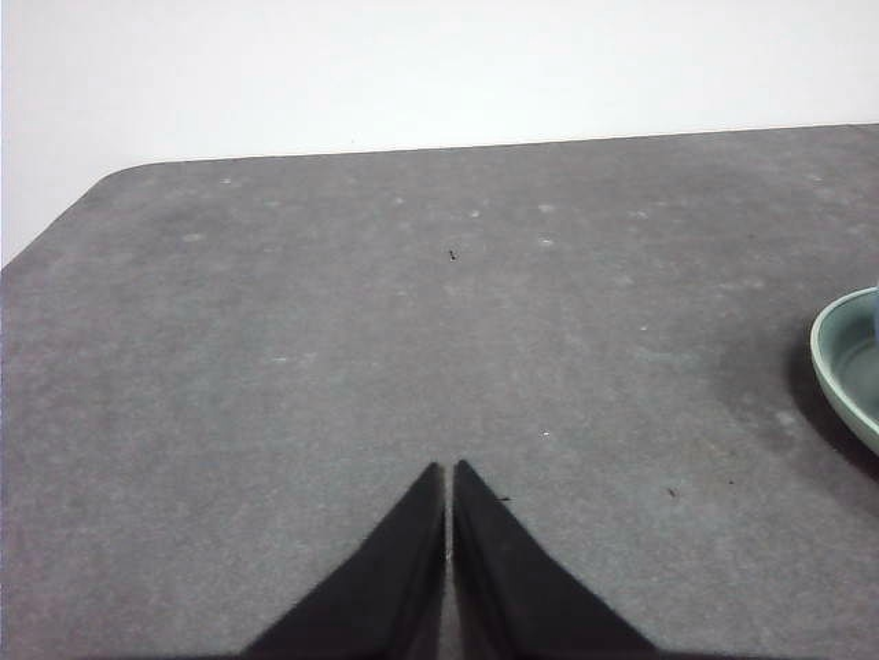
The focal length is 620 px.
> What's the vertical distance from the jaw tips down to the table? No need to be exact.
5 inches
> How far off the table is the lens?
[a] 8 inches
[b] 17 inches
a
